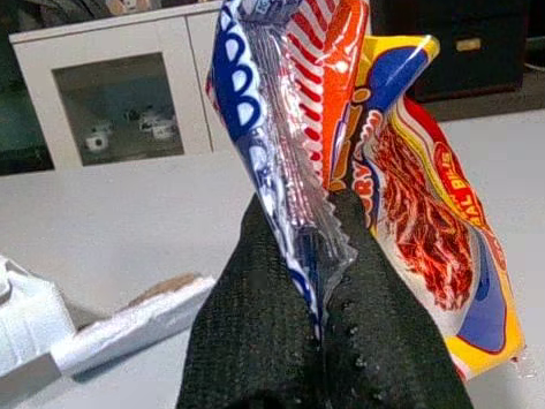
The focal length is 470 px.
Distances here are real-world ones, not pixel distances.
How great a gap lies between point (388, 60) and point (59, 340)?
242mm

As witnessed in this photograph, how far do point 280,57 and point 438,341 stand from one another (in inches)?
2.42

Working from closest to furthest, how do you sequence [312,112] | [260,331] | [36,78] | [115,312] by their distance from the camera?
[260,331], [312,112], [115,312], [36,78]

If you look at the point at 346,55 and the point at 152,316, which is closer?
the point at 346,55

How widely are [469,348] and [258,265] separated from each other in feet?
0.311

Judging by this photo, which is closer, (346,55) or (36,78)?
(346,55)

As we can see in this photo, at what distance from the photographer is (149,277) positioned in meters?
0.350

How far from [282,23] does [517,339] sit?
11.9 centimetres

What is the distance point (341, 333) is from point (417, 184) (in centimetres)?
9.5

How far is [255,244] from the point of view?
0.240ft

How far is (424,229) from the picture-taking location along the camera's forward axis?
0.471 ft

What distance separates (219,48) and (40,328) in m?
0.232

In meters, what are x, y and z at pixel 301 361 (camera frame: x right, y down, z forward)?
(0.004, 0.020, 0.061)

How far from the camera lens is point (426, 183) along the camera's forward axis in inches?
5.96

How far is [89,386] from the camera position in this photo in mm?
255

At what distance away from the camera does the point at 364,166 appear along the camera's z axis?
0.418ft

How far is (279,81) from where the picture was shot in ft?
0.298

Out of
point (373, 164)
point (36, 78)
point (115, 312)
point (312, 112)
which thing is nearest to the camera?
point (312, 112)

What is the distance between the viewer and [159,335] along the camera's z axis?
285 mm

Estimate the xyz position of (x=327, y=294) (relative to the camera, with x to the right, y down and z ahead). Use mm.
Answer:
(8, 13, 68)

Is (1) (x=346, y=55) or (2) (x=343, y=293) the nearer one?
(2) (x=343, y=293)

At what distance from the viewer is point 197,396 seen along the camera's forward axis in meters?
0.059

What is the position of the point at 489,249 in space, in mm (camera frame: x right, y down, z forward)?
(72, 15, 157)
